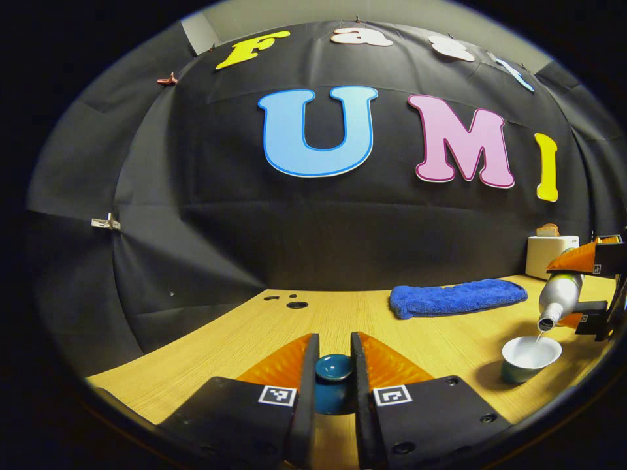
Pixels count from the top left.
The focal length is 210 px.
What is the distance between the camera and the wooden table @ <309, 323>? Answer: About 38 cm.
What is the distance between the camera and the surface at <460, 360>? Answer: About 18 cm.
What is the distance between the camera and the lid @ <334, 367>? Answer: About 10 cm.
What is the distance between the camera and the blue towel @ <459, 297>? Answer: About 37 cm.
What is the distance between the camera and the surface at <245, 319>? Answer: About 39 cm.
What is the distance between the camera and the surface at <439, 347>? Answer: About 23 cm.
